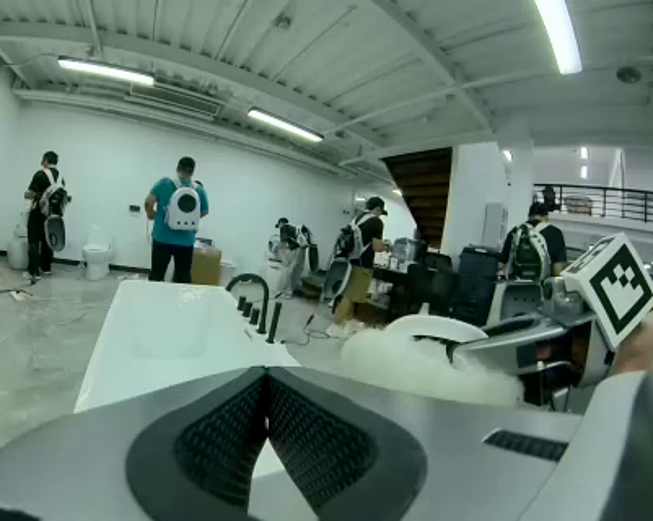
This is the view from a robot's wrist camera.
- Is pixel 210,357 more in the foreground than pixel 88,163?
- Yes
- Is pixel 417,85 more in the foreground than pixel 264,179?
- Yes
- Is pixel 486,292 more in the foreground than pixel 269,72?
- No
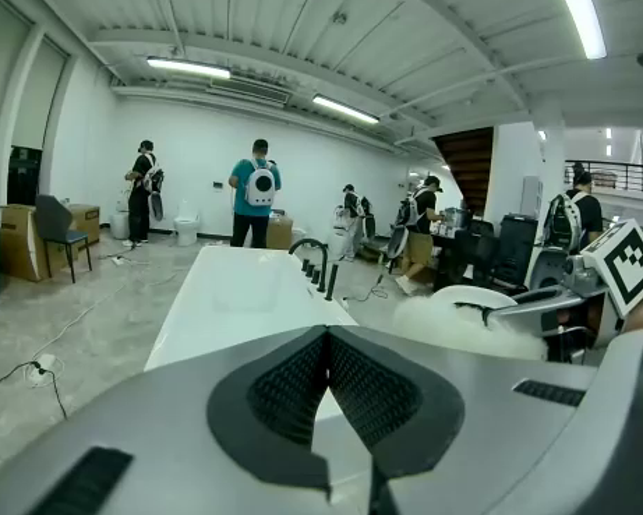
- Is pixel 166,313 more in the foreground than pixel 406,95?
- Yes
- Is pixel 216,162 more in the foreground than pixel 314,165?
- Yes
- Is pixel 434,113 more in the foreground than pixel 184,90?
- No
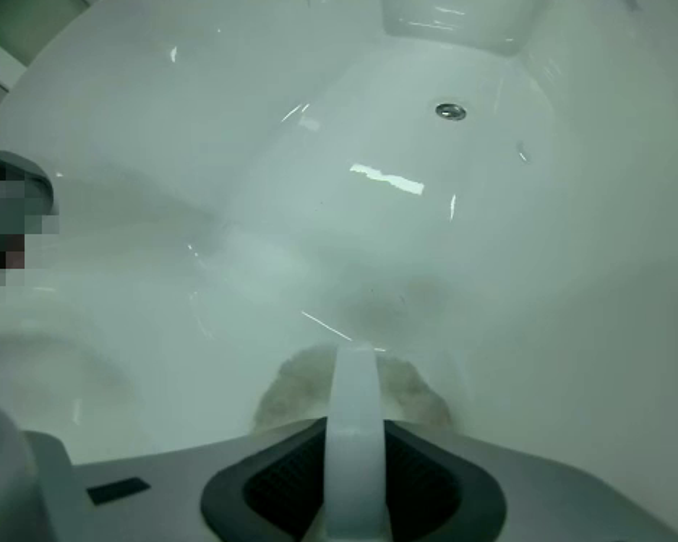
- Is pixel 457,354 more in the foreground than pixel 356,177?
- Yes
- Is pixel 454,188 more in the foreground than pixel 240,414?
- No
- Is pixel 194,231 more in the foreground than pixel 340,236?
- No
